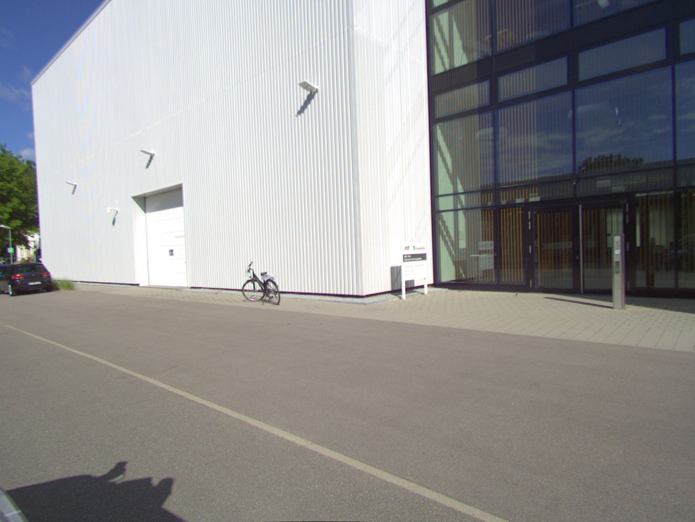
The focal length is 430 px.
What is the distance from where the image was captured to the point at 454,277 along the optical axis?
15.9 meters

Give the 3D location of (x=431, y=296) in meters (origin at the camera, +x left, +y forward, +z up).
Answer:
(-2.42, 12.75, -0.99)

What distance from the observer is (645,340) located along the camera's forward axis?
637cm

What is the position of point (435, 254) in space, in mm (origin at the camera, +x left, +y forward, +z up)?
(-2866, 14520, 207)

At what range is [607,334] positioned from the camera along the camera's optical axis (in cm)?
691

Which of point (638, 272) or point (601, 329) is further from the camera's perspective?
point (638, 272)

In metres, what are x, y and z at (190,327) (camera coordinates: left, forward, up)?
(3.37, 9.12, -1.38)

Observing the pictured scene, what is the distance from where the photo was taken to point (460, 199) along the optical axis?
16451 millimetres

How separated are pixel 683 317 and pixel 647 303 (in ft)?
6.64

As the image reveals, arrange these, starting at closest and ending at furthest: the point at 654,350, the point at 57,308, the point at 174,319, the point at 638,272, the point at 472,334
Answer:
the point at 654,350 → the point at 472,334 → the point at 174,319 → the point at 638,272 → the point at 57,308

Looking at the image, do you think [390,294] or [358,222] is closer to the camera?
[358,222]

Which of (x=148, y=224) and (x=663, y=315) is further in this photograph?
(x=148, y=224)

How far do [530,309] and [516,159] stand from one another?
198 inches

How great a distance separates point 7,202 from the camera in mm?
42571

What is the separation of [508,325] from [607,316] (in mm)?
2232

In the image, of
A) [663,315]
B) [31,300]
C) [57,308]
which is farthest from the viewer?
[31,300]

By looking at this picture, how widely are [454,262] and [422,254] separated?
11.9ft

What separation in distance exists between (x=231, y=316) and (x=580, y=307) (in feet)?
25.7

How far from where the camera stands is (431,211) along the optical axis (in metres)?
14.7

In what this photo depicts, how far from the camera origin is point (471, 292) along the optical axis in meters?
13.5

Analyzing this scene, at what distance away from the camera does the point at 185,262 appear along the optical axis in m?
19.0

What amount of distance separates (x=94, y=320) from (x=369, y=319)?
290 inches

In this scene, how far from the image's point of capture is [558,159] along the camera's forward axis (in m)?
12.2
